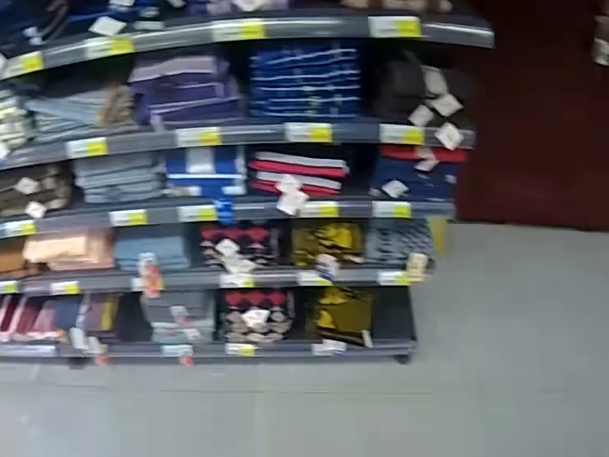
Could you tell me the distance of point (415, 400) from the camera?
61.69 inches

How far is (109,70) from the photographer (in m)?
1.00

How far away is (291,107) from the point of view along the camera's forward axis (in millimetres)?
965

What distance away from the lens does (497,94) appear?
7.419ft

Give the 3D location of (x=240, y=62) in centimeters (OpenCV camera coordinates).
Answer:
(-10.7, -32.0, 92.1)

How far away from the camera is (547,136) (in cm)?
216.2

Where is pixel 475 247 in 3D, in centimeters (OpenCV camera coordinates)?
(55.2, 3.9, 153.9)

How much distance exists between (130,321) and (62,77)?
93.7cm

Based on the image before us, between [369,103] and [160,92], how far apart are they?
0.40 meters

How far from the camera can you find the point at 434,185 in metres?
1.12

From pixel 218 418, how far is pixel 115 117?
3.609 ft

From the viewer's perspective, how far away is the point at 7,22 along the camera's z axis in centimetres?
74.3

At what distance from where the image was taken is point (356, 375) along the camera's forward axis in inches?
65.71

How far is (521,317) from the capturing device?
1353 mm

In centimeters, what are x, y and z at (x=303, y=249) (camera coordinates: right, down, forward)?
(-0.3, 5.3, 124.9)
